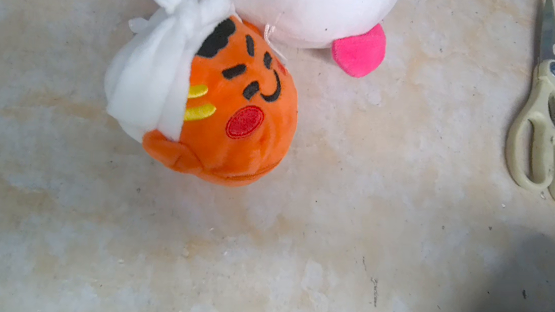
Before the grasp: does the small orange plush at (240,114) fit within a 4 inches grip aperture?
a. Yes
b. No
a.
